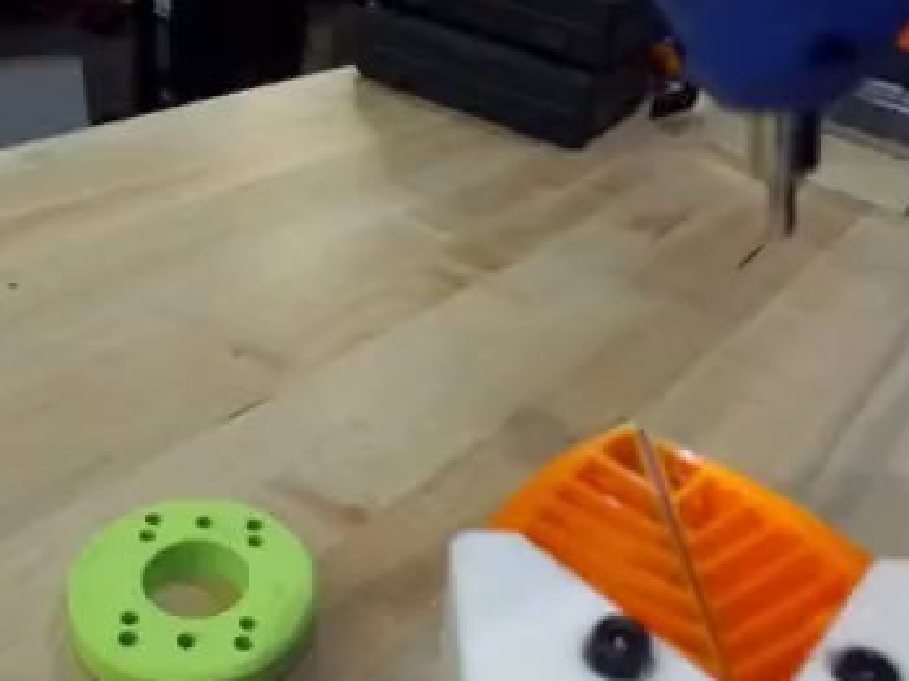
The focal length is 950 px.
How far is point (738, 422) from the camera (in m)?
0.506
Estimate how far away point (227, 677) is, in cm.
31.4
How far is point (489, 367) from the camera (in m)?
0.516
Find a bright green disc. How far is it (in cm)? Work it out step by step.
Position in the image: (175, 661)
Endpoints: (68, 605), (312, 605)
Size in pixels = 312 − 68 = 244 px
True size ≈ 8.4 cm
Depth = focal length × true size ÷ size in pixels = 950 × 8.4 ÷ 244 = 32.7 cm
